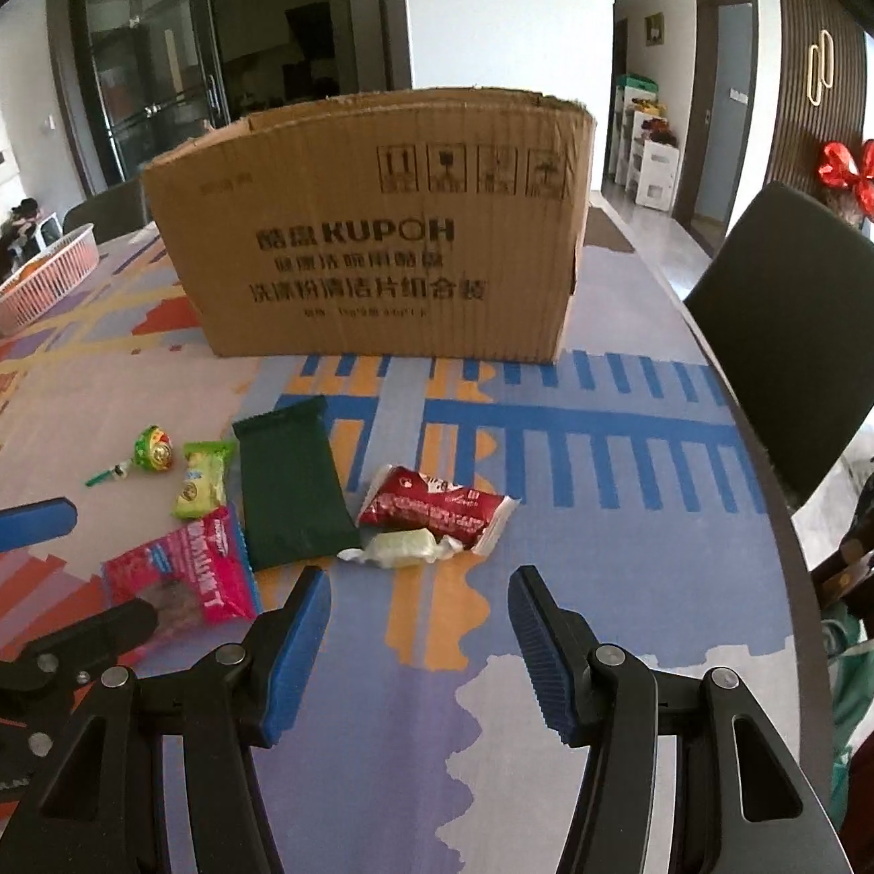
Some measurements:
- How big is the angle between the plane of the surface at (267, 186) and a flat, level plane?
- 87°
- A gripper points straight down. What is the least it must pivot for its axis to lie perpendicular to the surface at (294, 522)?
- 3°
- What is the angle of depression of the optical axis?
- 50°
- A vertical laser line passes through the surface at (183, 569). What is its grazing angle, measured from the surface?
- 81°
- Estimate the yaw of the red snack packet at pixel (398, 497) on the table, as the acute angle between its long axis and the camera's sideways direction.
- 17°
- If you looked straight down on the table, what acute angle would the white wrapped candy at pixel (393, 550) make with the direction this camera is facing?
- 85°
